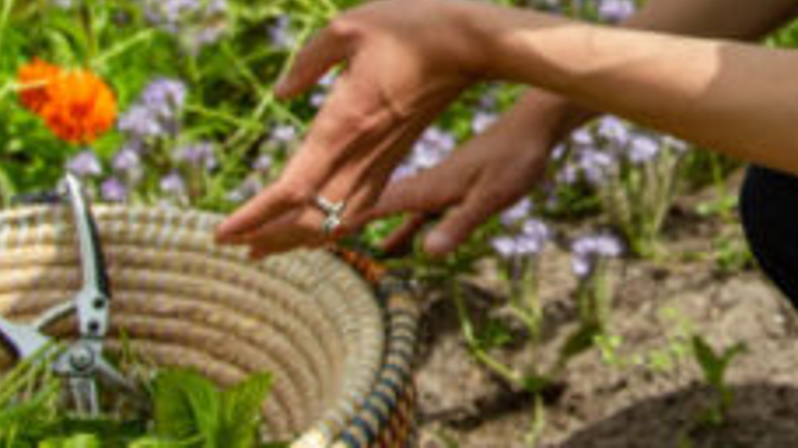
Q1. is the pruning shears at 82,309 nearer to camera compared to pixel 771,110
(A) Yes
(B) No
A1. (B) No

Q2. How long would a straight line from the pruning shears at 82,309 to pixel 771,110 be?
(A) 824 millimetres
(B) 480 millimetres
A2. (B) 480 millimetres

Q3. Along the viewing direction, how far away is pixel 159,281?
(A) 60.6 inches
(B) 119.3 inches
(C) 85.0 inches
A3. (A) 60.6 inches

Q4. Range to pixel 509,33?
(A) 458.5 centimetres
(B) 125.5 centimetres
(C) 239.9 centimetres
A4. (B) 125.5 centimetres

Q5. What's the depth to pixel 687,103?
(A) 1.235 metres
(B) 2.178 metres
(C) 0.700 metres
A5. (A) 1.235 metres

